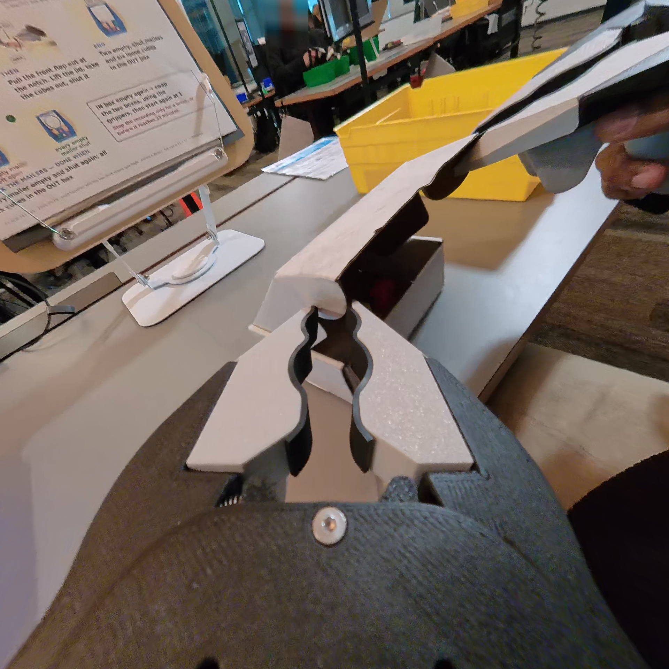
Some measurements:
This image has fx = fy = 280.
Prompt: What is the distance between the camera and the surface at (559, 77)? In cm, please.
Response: ~16.6 cm

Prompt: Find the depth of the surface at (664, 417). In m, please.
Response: ~0.225 m

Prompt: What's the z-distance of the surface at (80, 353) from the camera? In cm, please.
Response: ~39.6 cm

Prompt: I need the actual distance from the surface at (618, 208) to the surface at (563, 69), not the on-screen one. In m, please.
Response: ~0.212 m

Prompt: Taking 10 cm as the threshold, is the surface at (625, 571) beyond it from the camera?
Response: yep

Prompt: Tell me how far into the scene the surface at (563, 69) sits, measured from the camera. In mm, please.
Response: ~165 mm

